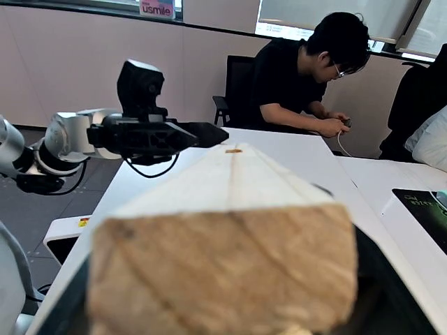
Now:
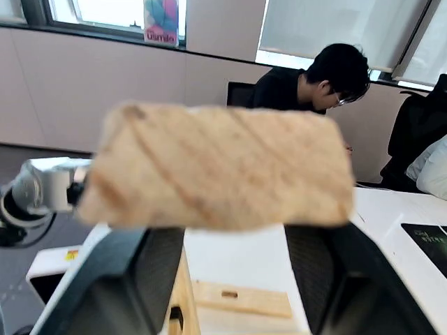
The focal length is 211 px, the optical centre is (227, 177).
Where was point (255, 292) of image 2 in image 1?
hidden
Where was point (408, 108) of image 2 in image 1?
[408, 79]
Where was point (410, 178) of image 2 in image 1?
[408, 150]
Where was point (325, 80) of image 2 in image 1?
[325, 51]
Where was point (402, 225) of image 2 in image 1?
[393, 190]
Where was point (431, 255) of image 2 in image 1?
[418, 217]
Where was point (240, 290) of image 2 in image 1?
hidden
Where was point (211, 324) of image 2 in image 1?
hidden
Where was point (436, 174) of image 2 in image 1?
[431, 143]
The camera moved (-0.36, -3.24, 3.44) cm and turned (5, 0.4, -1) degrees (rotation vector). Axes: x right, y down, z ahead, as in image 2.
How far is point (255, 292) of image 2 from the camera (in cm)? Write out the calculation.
Same point in image 1: hidden, so can't triangulate
Estimated depth ≈ 38.0 cm
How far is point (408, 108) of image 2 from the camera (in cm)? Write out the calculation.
Same point in image 1: (408, 79)
Lens distortion: small
Corrected for the turn = (408, 79) rotated by (-5, -0.4, 1) degrees = (401, 104)
Shift in x = 401 − 408 = -7 px, too small to triangulate
Estimated depth ≈ 116.8 cm
